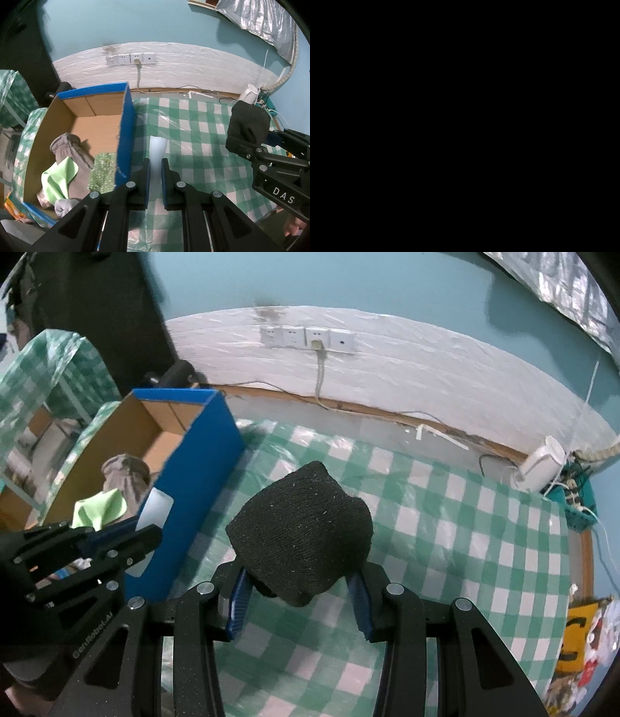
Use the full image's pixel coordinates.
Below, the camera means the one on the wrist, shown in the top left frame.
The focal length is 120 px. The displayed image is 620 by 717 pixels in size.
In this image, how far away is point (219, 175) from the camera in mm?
254

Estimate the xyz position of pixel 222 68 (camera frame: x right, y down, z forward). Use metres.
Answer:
(0.521, -0.477, 0.707)

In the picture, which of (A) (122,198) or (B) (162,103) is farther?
(B) (162,103)

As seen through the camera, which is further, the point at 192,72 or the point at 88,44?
the point at 192,72

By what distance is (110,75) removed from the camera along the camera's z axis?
0.79 meters

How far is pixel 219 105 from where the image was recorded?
1.134 ft

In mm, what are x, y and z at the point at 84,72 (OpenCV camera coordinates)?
(-543, -454, 725)

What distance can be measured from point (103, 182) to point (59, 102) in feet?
0.84

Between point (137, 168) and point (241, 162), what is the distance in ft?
0.96

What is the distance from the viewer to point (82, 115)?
32.4 centimetres

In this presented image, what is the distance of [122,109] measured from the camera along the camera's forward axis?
0.644ft

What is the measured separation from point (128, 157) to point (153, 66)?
0.71 meters

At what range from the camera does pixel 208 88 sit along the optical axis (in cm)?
89.7

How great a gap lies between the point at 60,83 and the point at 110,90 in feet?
3.04

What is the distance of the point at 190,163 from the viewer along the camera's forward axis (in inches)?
10.48

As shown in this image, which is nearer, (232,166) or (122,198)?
(122,198)

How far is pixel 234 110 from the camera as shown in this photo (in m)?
0.11

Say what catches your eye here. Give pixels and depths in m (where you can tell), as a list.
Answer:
- grey garment (72, 147): 0.222 m
- blue cardboard box (126, 124)
- light green cloth (58, 178): 0.163 m
